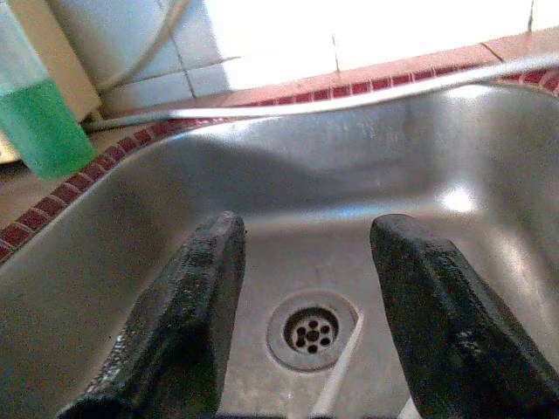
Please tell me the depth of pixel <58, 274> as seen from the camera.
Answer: 0.289 metres.
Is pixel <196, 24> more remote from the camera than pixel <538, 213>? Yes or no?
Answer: Yes.
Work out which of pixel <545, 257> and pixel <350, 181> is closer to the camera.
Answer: Pixel <545, 257>.
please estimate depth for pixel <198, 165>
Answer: 0.403 metres.
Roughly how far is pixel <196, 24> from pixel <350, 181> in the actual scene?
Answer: 0.255 metres.
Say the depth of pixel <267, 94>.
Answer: 0.398 metres.
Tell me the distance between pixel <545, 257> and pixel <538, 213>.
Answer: 0.034 metres.
